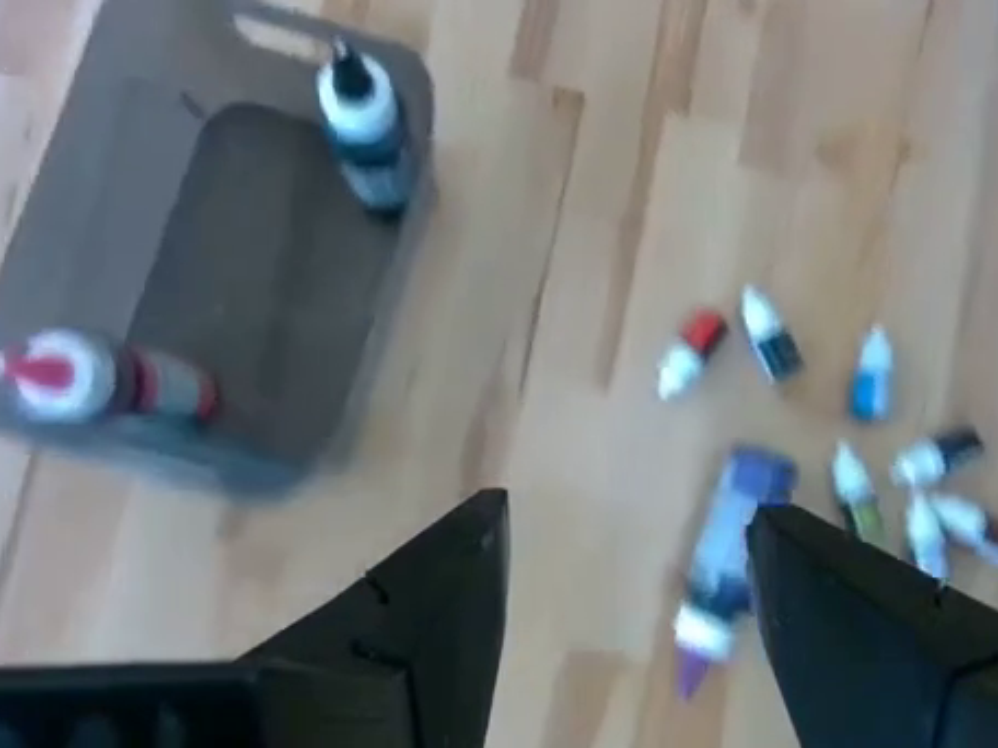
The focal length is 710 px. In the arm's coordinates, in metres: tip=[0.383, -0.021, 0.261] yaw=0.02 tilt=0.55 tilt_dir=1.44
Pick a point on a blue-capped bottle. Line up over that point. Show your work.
Blue-capped bottle: at (362, 112)
Where the gripper would land: (547, 536)
Offset right in the image ≈ -0.077 m
Offset up in the image ≈ 0.158 m
Image right, in the arm's axes = (cos(yaw), sin(yaw)) = (cos(0.02), sin(0.02)) = (1.000, 0.020)
Image up, in the arm's axes = (-sin(yaw), cos(yaw)) = (-0.020, 1.000)
Move = offset right × image right + offset up × image up = -0.077 × (1.000, 0.020) + 0.158 × (-0.020, 1.000) = (-0.080, 0.156) m
New position = tip + move = (0.383, -0.021) + (-0.080, 0.156) = (0.303, 0.135) m
Length of the move = √((-0.080)² + 0.156²) = 0.175 m
Lined up already (within 0.02 m)? 0.175 ≥ 0.02, so no
